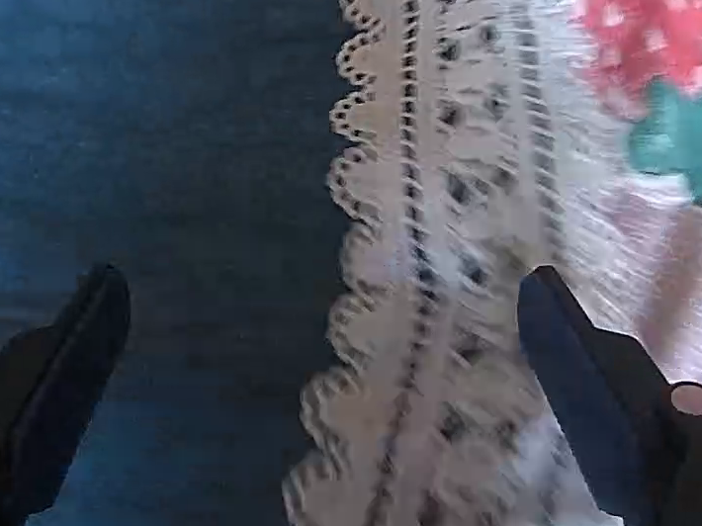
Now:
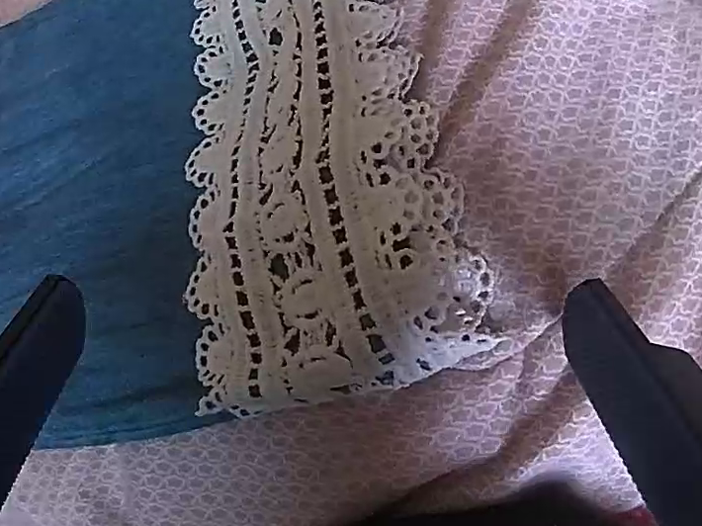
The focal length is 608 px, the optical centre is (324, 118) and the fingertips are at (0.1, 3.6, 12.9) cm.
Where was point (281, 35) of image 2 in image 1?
[484, 274]
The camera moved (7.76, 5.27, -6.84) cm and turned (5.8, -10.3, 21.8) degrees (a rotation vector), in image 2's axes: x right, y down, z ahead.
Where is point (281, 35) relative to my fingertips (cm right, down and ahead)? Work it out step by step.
Same point in image 1: (484, 274)
Lens distortion: small
Without the rotation = (484, 274) rotated by (-5.8, 10.3, -21.8) degrees = (677, 254)
Shift in x = 677 - 281 = 396 px
Pixels from centre = 677 - 324 = 353 px
Depth = (focal length × move right - pixels from centre × move ahead) / shift = (608 × 7.76 - 353 × (-6.84)) / 396 = (4718.08 - (-2414.52)) / 396 = 7132.6 / 396 = 18.0 cm
Right of the camera = (x - centre x) × depth / focal length = (281 - 324) × 18.0 / 608 = -1.3 cm
Down from the camera = (y - centre y) × depth / focal length = (35 - 118) × 18.0 / 608 = -2.5 cm
From the fingertips = (right, down, depth) - fingertips = (-1.3, -2.5, 18.0) - (0.1, 3.6, 12.9) = (-1.4, -6.1, 5.1) cm
Would the fingertips close on that exact spot? no
